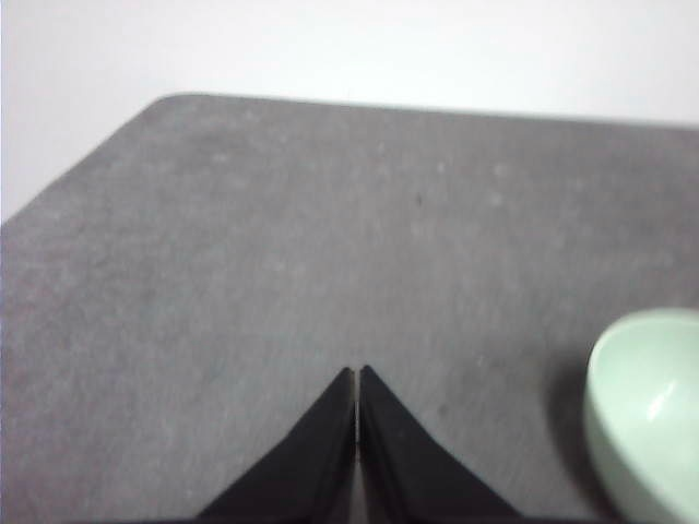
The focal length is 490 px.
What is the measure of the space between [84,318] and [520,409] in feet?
0.895

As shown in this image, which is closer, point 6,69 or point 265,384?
point 265,384

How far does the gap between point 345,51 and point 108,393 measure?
0.539 m

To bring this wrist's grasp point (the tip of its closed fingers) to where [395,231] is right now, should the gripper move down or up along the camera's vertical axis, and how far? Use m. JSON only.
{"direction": "up", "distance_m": 0.056}

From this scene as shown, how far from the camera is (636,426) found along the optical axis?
273 millimetres

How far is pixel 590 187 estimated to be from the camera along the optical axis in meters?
0.524

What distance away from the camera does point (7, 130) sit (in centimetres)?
72.7

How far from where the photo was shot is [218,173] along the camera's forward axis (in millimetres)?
507

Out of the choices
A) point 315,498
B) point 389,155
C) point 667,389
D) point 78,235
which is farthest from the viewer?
point 389,155

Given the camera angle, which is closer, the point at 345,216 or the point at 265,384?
the point at 265,384

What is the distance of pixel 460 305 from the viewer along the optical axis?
35.1 cm

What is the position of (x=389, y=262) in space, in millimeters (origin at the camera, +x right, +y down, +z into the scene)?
(25, 0, 390)

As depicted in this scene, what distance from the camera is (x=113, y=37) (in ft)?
2.153

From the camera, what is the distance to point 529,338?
12.80 inches

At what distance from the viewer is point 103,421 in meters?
0.256

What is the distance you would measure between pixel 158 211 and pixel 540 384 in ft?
1.107

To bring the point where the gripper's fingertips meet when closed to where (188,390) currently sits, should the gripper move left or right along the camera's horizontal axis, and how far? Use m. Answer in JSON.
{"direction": "left", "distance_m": 0.095}

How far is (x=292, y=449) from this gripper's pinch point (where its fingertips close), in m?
0.041

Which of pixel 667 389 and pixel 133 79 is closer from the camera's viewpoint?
pixel 667 389

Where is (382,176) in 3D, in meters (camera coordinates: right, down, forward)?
(0.026, -0.091, 0.522)

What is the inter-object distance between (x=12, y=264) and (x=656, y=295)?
0.475 metres

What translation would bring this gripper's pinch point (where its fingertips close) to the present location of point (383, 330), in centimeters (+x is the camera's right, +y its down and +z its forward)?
(1.6, 1.5, 20.1)

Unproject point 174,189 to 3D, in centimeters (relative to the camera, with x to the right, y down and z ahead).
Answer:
(-17.4, -7.0, 47.2)

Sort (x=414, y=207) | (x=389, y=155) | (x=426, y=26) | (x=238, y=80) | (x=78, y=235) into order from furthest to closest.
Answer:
(x=238, y=80) → (x=426, y=26) → (x=389, y=155) → (x=414, y=207) → (x=78, y=235)

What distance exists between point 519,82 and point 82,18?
0.581m

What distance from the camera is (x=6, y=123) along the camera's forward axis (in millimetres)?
720

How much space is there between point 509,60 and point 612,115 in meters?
0.171
